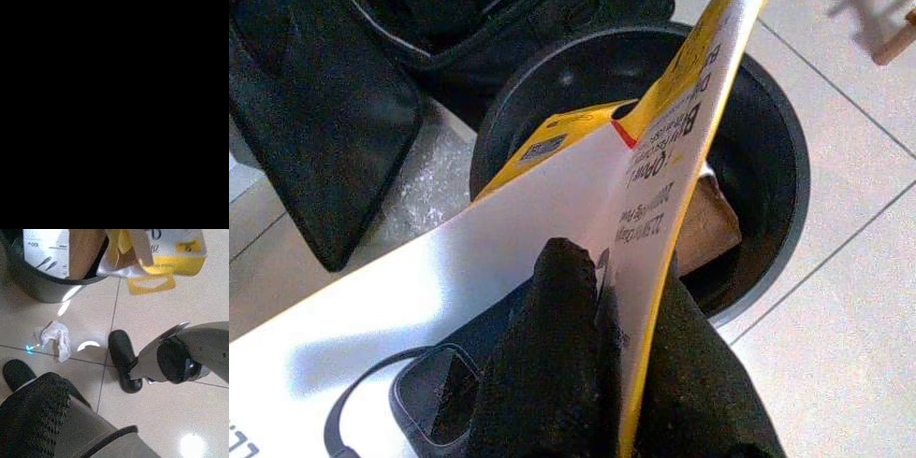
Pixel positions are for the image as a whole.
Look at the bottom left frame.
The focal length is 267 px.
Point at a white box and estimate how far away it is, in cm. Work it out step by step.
Position in the image: (46, 249)
Opposite edges: (23, 249), (68, 249)
Size in pixels = 68 - 23 = 45 px
Physical size ≈ 8.7 cm
Depth = focal length · physical size / size in pixels = 267 · 8.7 / 45 = 51.6 cm
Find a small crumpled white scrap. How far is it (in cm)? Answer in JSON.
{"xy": [55, 335], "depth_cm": 64.1}
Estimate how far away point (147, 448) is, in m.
0.180
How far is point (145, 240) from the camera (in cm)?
22.6
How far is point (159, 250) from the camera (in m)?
0.231
